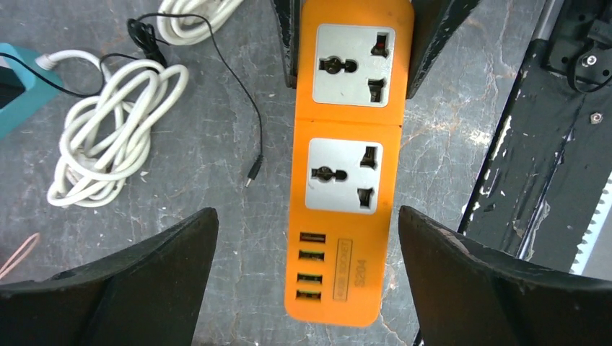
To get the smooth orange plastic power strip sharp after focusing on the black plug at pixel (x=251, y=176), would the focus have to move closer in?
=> yes
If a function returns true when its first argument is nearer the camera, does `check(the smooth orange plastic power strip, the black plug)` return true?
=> yes
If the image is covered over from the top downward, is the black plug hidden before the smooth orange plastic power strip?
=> yes
